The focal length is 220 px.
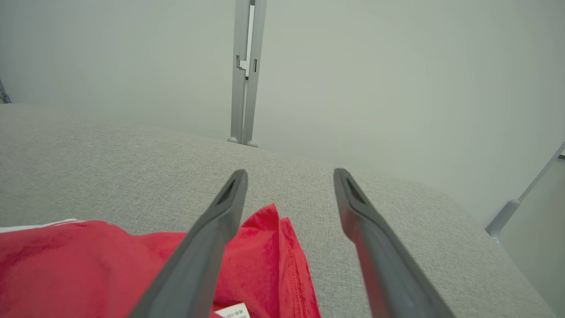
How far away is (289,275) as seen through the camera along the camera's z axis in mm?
188

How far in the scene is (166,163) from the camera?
13.01 inches

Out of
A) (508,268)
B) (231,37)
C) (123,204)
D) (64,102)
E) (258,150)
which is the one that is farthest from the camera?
(64,102)

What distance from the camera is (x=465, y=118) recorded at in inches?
24.54

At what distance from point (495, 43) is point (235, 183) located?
775 mm

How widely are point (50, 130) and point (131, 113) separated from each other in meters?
0.448

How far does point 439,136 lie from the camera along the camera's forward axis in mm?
657

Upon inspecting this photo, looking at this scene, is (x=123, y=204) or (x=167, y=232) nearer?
(x=167, y=232)

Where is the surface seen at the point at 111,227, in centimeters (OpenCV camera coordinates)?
(-14.2, 5.8, 17.6)

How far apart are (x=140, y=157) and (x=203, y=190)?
132 millimetres

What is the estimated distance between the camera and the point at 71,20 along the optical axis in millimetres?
649

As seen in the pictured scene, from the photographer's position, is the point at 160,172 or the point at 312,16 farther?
the point at 312,16

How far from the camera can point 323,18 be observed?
0.563m

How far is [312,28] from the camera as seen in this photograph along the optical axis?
0.577 meters

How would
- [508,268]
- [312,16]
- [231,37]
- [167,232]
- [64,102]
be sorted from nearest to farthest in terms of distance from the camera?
[167,232] < [508,268] < [312,16] < [231,37] < [64,102]

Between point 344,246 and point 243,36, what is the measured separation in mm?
601

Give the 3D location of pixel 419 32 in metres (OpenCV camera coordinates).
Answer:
(0.352, -0.324, 0.545)

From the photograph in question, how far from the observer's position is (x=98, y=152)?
1.069ft

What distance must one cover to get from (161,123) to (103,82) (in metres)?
0.238

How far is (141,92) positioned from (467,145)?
3.505ft

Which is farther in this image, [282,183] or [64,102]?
[64,102]

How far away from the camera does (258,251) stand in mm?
202

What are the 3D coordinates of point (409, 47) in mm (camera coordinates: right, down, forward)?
(334, -293, 564)
